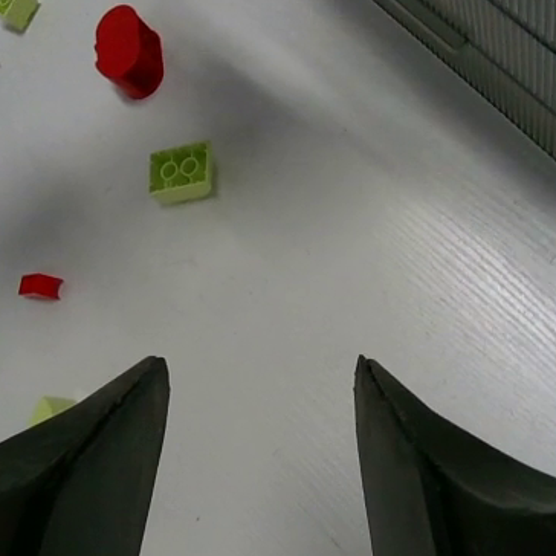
Planning a pinch grasp on the red lego near (127, 45): how wide is it? No need to be exact. Reply in plain English.
Answer: Measured across, the red lego near (127, 45) comes to 0.07 m.
From the camera, how far is the green brick near (182, 173)? No need to be exact. Reply in plain English.
Answer: The green brick near (182, 173) appears at a camera distance of 0.41 m.
Say how far the green brick near (182, 173) is from the red lego near (127, 45). No need to be exact. Reply in plain English.
Answer: A string stretched from the green brick near (182, 173) to the red lego near (127, 45) would measure 0.12 m.
